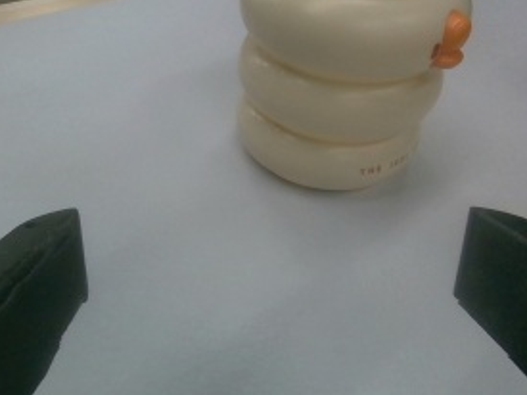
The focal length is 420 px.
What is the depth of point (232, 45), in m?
0.337
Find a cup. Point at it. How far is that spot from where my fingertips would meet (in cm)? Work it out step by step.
Where the fingertips would meet: pixel (266, 227), depth ≈ 11.4 cm
Cup: pixel (345, 85), depth ≈ 17.6 cm
Ahead = object depth - fingertip depth = 17.6 - 11.4 = 6.2 cm
Right of the fingertips ≈ 3.9 cm
Down from the fingertips ≈ -5.6 cm
Distance = √(ahead² + right² + down²) = √(6.2² + 3.9² + (-5.6)²) = 9.2 cm
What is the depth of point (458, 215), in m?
0.217
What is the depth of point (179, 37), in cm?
34.3
